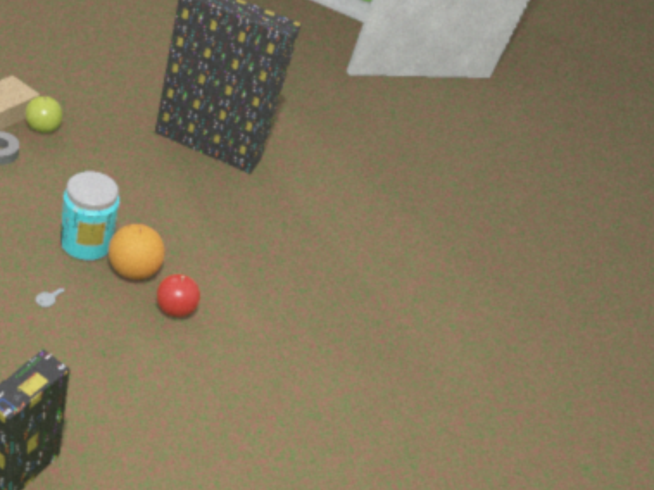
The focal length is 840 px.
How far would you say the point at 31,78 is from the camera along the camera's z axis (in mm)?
1531

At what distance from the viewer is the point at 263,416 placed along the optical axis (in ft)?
3.694

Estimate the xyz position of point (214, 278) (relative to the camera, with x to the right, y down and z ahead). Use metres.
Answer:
(-0.174, 0.052, 1.290)

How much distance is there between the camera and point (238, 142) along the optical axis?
57.96 inches

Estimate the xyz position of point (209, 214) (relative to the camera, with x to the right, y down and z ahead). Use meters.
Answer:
(-0.196, -0.051, 1.395)

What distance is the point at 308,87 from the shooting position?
5.824 ft

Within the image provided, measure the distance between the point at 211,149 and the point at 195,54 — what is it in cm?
17.8

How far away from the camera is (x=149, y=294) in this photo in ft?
4.022

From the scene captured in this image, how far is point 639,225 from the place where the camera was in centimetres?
173.6

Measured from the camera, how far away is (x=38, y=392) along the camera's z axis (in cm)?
84.2

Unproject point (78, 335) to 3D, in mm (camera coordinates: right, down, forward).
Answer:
(-345, 125, 1131)

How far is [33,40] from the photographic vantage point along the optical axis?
63.89 inches

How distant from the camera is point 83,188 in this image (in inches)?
46.49
